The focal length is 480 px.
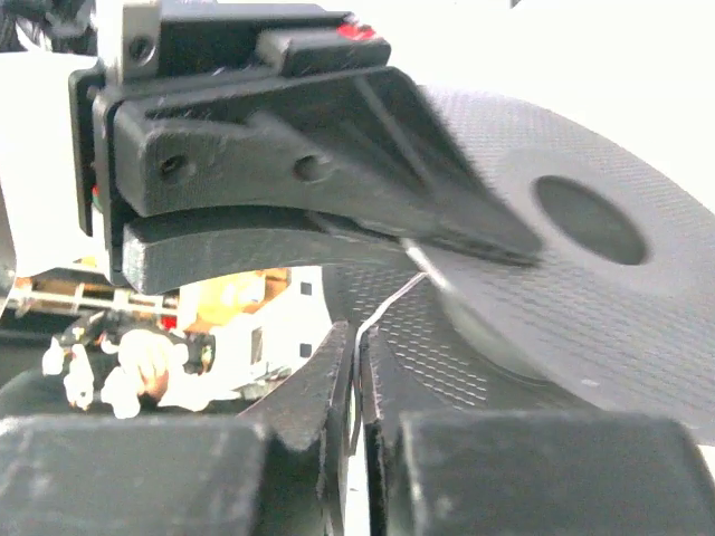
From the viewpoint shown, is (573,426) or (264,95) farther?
(264,95)

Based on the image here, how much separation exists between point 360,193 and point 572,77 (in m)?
0.45

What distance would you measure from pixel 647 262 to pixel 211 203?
16.1 cm

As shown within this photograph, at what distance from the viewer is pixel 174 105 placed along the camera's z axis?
0.348 feet

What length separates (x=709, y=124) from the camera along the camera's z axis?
1.190 ft

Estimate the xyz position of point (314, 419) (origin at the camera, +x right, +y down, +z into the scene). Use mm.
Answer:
(-7, 24, 75)

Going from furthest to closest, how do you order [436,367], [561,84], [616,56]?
[561,84] → [616,56] → [436,367]

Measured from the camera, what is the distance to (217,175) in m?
0.11

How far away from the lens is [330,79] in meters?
0.14

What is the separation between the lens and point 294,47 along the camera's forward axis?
0.426ft

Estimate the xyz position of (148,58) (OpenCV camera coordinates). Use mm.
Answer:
(-46, -46, 107)

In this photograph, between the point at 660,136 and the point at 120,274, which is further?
the point at 660,136

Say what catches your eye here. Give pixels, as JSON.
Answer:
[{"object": "white cable", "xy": [388, 304]}]

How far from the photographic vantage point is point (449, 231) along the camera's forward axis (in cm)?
14.2

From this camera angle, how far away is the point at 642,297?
0.16 metres

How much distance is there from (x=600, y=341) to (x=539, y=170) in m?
0.09

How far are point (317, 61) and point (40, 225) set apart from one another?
0.279ft

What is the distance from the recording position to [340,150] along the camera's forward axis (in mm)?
138
